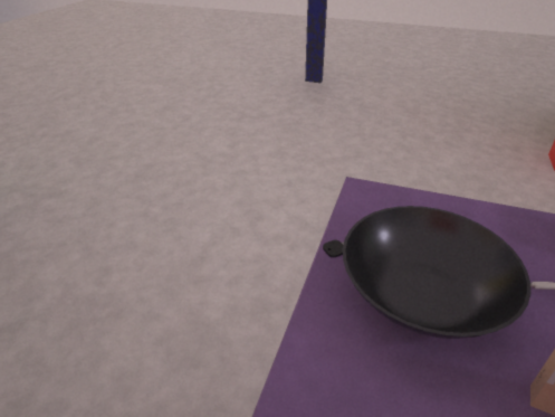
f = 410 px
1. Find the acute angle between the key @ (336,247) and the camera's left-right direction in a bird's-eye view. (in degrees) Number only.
27
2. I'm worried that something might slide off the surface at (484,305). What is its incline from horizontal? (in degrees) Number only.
39
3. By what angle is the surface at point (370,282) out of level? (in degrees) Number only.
38
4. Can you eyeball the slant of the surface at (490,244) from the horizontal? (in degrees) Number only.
61
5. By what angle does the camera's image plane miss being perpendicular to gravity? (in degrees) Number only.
53
